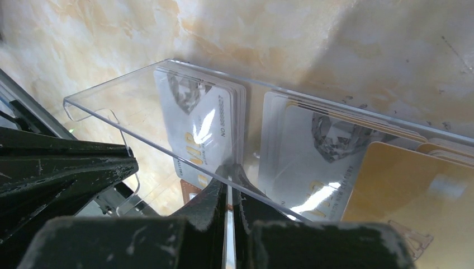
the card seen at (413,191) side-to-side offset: Right by 2.8 in
